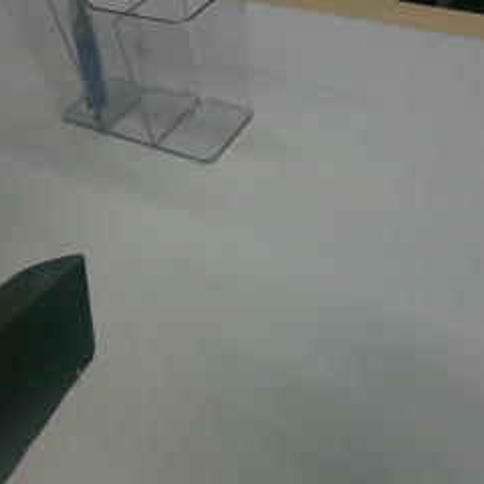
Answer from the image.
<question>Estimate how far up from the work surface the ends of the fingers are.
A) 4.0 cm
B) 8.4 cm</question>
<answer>B)</answer>
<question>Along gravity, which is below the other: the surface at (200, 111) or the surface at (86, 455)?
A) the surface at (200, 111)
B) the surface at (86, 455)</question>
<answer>B)</answer>
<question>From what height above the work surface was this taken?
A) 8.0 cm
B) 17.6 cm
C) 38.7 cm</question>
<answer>B)</answer>
